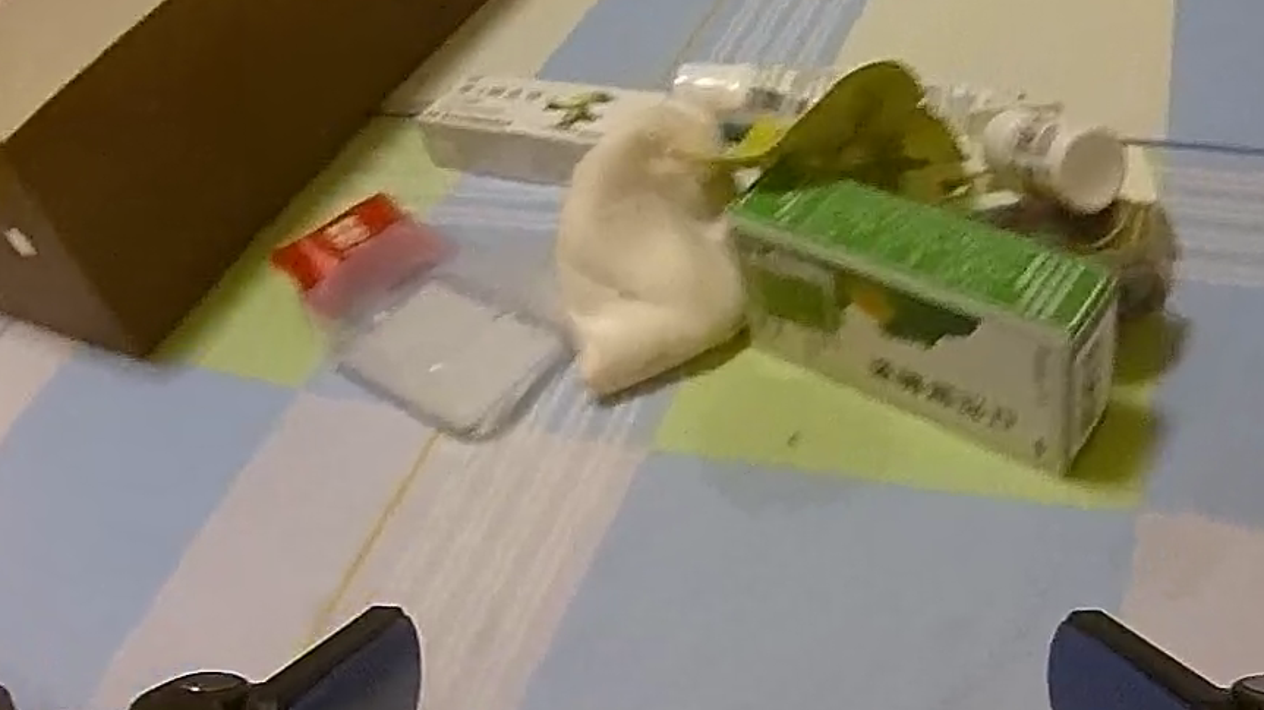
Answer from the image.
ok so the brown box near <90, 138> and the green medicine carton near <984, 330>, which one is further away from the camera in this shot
The brown box.
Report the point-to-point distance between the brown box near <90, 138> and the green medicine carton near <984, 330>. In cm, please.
33 centimetres.
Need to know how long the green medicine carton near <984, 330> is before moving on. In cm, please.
11 centimetres.
